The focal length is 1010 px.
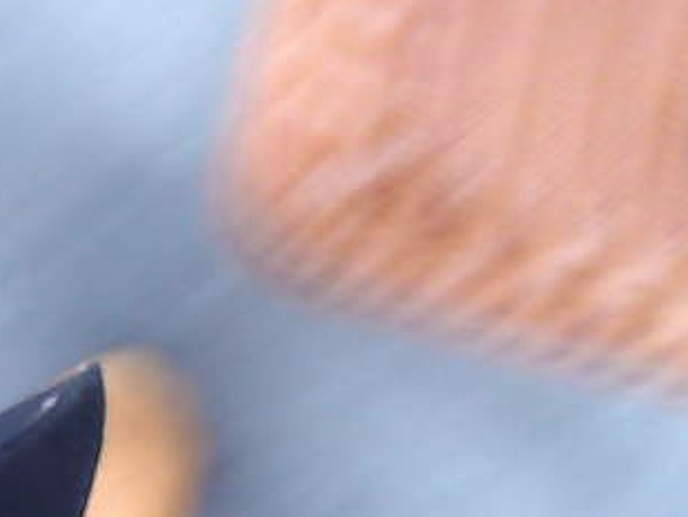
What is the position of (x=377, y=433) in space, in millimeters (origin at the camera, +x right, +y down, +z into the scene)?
(13, 68, 400)

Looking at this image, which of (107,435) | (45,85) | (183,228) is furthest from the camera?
(45,85)

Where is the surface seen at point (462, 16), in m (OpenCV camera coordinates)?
(0.041, -0.084, 0.344)

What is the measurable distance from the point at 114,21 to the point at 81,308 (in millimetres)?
147

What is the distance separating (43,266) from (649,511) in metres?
0.273

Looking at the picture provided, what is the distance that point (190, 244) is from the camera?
1.467 ft

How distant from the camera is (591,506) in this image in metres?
0.373

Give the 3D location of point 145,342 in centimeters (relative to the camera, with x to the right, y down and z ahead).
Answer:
(-8.2, 3.4, 43.5)

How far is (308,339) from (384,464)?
0.060 m

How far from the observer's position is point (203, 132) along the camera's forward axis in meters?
0.465

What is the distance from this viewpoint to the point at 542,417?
0.388 metres

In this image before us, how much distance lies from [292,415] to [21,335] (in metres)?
0.125

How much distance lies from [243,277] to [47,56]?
0.521 feet

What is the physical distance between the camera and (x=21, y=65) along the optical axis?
501mm

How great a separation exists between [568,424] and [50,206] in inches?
9.77

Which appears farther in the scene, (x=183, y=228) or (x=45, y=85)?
(x=45, y=85)

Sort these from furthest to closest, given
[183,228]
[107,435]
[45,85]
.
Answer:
[45,85], [183,228], [107,435]

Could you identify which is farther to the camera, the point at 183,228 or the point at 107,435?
the point at 183,228

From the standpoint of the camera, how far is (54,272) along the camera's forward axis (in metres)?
0.456

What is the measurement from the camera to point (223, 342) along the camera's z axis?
427mm

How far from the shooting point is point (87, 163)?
0.473m

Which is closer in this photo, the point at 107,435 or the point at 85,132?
the point at 107,435

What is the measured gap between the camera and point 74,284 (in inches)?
17.80
